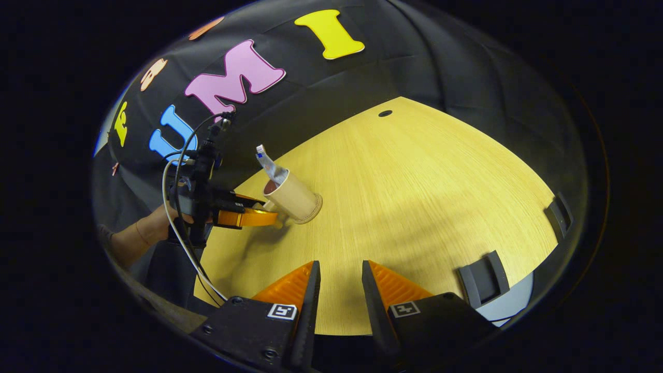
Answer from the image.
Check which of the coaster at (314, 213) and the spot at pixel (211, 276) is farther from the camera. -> The spot at pixel (211, 276)
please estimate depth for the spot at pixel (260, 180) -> 69.7 cm
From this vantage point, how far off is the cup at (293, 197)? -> 31.4 cm
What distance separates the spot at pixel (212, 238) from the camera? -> 64.8 cm
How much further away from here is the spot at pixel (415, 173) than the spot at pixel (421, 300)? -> 20.1 cm
